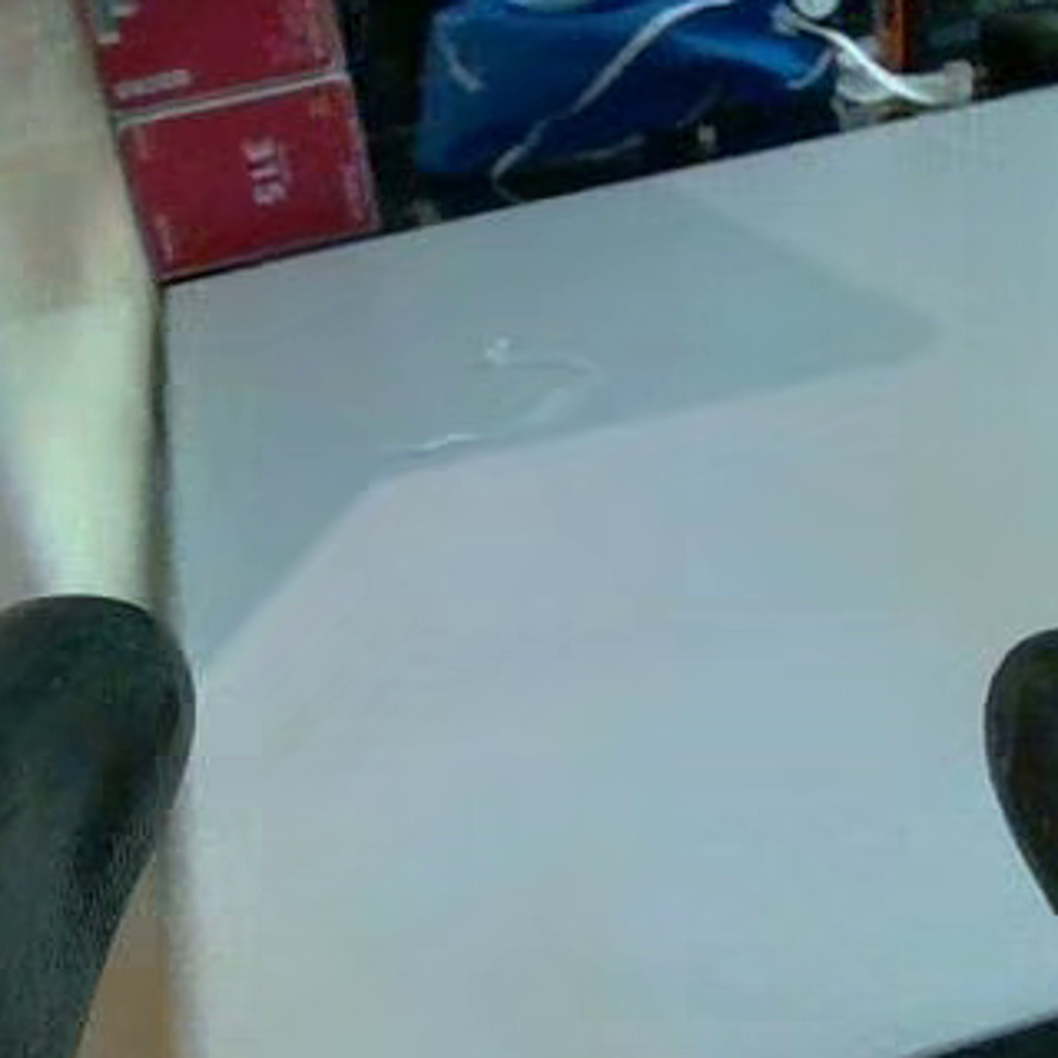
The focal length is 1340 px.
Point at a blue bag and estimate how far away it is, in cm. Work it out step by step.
Position in the image: (575, 61)
Endpoints: (425, 95), (789, 7)
Apparent size = √((789 - 425)² + (95 - 7)²) = 374 px
Real size ≈ 26.8 cm
Distance = focal length · real size / apparent size = 1340 · 26.8 / 374 = 96.0 cm
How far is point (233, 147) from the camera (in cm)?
86.8
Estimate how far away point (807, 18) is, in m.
0.96
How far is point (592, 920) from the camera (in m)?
0.28
